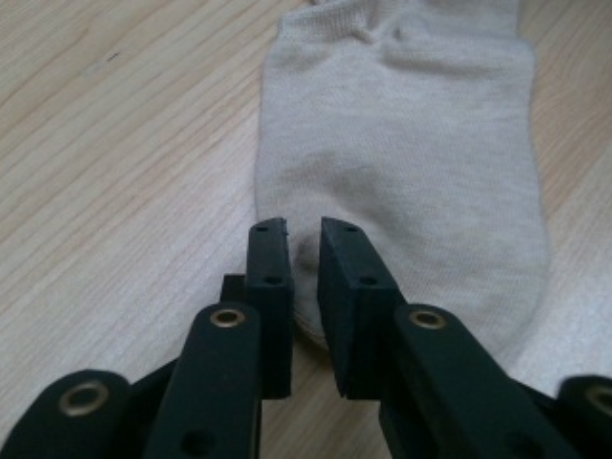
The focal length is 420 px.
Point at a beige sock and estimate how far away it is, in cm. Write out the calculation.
Pixel: (394, 148)
Edge pixels: (257, 180), (536, 180)
Size in the image = 536 - 257 = 279 px
Actual size ≈ 7.3 cm
Distance = focal length * actual size / size in the image = 420 * 7.3 / 279 = 11.0 cm
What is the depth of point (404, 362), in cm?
6.4
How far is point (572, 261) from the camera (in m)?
0.111
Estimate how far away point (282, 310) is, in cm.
7.5
